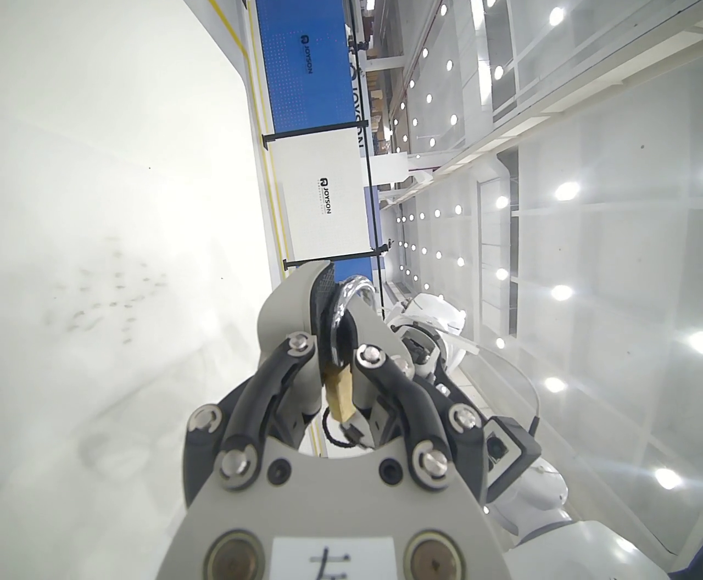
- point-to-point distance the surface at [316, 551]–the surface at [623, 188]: 5.41 meters
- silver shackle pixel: [351, 290]
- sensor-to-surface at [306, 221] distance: 3.04 meters
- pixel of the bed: not visible
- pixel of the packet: can't see any packet
